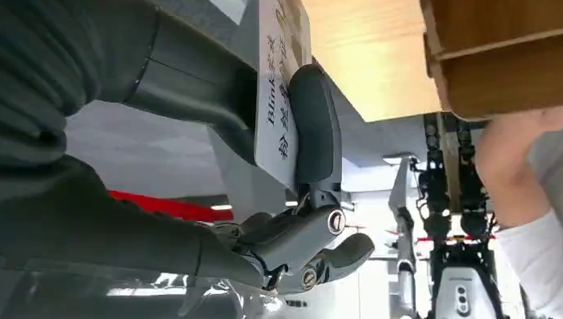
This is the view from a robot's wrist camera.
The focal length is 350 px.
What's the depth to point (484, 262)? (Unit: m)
1.620 metres
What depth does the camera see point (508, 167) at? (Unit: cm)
57.0 centimetres
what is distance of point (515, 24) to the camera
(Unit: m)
0.123 metres
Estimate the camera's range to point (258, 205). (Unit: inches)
41.4 inches
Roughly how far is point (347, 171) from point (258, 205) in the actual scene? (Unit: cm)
336.8 centimetres
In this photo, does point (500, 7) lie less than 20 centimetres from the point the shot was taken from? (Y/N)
Y
